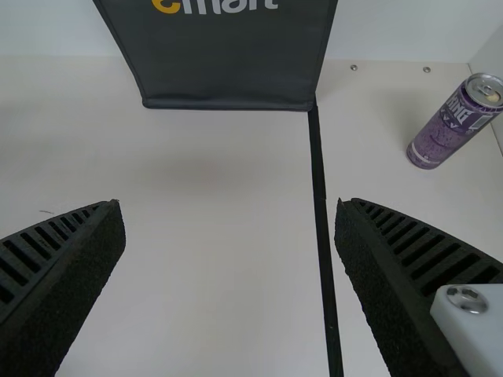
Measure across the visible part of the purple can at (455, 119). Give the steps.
True span ≈ 5.6 cm
Opposite edges: (443, 105), (471, 137)
Apparent span = sqrt((471 - 443)^2 + (137 - 105)^2) = 43 px
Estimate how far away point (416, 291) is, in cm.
6.9
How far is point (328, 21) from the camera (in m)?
0.40
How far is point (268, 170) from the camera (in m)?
0.49
